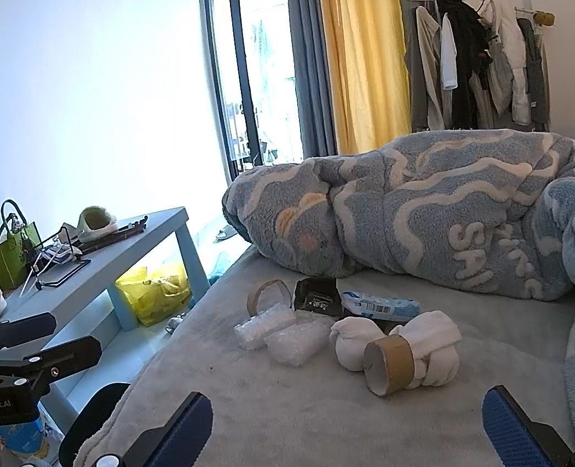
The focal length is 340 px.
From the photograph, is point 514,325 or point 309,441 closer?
point 309,441

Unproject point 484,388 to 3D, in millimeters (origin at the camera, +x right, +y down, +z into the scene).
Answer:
(159, 123, 218)

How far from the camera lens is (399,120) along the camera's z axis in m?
1.876

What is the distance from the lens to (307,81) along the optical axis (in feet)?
6.322

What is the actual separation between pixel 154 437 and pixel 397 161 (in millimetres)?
457

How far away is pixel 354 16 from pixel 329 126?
727mm

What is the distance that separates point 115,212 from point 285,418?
4.784 feet

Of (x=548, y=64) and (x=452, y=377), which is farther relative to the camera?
(x=548, y=64)

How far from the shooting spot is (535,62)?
53.23 inches

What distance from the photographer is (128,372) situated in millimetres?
1034

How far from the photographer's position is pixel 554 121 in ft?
5.448

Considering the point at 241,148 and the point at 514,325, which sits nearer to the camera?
the point at 514,325

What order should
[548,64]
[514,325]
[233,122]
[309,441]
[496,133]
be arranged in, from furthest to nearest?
[233,122], [548,64], [496,133], [514,325], [309,441]

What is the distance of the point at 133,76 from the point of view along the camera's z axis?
4.984 feet

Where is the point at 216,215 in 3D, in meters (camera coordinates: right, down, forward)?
(-0.515, -0.139, 2.393)

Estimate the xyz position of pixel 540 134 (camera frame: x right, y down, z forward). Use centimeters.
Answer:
(38.8, -18.2, 41.1)

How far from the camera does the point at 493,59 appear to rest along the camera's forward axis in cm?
148.6

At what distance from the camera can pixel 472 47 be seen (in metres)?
1.418

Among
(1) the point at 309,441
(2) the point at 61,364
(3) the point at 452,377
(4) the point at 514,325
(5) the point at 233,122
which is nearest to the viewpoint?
(2) the point at 61,364

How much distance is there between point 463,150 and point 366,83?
5.242 ft

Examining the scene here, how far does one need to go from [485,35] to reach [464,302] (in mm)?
1832

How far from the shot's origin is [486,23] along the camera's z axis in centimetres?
137.2

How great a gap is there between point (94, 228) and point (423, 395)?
96.1 cm
